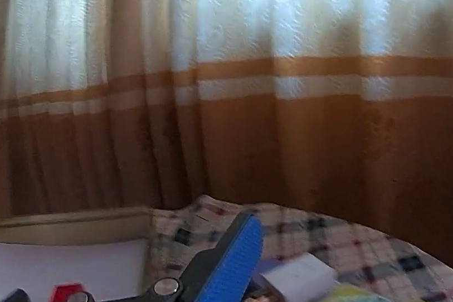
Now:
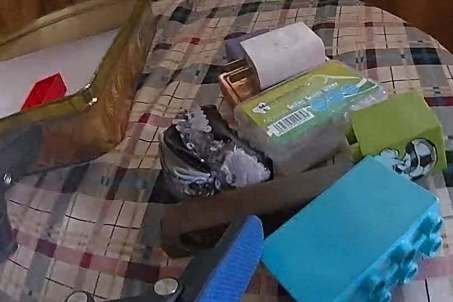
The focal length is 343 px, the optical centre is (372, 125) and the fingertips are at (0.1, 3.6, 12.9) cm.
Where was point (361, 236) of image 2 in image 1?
out of view
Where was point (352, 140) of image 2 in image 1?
out of view
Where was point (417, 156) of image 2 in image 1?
out of view
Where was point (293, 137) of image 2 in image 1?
out of view
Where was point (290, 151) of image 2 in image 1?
out of view
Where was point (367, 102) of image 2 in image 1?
out of view
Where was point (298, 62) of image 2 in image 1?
[316, 288]
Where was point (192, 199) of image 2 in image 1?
out of view
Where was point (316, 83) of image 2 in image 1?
out of view
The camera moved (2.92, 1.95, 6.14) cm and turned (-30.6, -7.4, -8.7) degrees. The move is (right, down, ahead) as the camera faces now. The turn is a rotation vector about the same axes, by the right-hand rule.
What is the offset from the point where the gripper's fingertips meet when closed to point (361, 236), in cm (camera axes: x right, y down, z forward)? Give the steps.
Same point in image 1: out of view, so can't triangulate
Depth by eye ≈ 11.7 cm
Right of the camera = (x - centre x) · depth / focal length = (361 - 372) · 11.7 / 343 = -0.4 cm
Down from the camera = (y - centre y) · depth / focal length = (236 - 125) · 11.7 / 343 = 3.8 cm
Offset = (right, down, depth) - fingertips = (-0.4, 3.8, 11.7) - (0.1, 3.6, 12.9) = (-0.5, 0.2, -1.2) cm
Would the fingertips close on that exact spot? yes
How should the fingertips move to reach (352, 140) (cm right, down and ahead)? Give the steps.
Same point in image 1: out of view, so can't triangulate
Depth by eye ≈ 16.5 cm
Right of the camera = (x - centre x) · depth / focal length = (352 - 372) · 16.5 / 343 = -1.0 cm
Down from the camera = (y - centre y) · depth / focal length = (140 - 125) · 16.5 / 343 = 0.7 cm
Offset = (right, down, depth) - fingertips = (-1.0, 0.7, 16.5) - (0.1, 3.6, 12.9) = (-1.1, -2.9, 3.6) cm
Would the fingertips close on that exact spot? no
